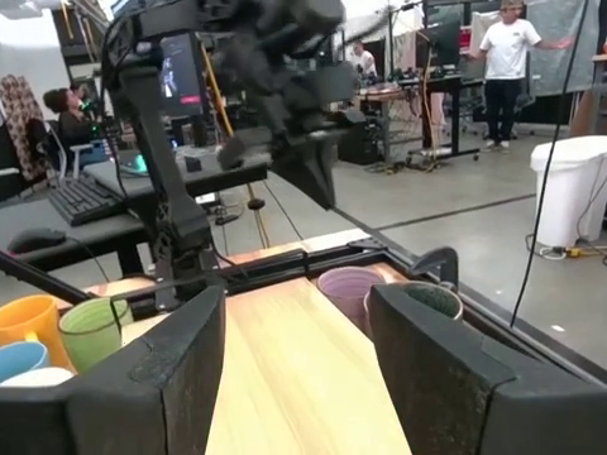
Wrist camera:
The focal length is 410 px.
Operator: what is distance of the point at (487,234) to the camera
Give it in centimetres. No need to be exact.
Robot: 295 centimetres.
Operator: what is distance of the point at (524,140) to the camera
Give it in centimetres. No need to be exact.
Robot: 539 centimetres.
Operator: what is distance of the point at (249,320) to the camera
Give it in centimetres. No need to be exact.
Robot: 38 centimetres.
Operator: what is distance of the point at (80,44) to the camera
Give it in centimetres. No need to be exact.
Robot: 456 centimetres.
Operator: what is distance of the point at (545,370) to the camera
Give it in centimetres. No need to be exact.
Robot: 7 centimetres.
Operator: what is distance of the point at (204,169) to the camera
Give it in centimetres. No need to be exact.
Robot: 109 centimetres.
